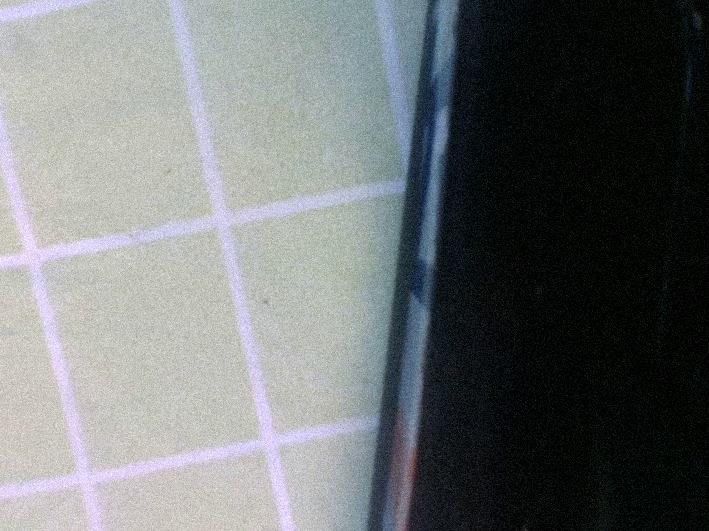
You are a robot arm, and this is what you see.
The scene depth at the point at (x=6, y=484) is 6.4 inches.
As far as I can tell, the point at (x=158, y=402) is 6.3 inches from the camera.
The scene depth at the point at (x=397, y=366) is 6.2 inches.
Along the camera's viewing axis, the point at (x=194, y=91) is 6.1 inches out.
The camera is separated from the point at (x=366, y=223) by 6.2 inches.
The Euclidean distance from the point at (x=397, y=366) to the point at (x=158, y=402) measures 2.0 inches.
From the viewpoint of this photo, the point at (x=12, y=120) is 6.1 inches away.
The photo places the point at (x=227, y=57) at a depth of 6.1 inches.
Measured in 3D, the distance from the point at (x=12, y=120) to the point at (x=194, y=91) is 1.5 inches.
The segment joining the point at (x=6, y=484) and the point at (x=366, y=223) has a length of 3.8 inches.
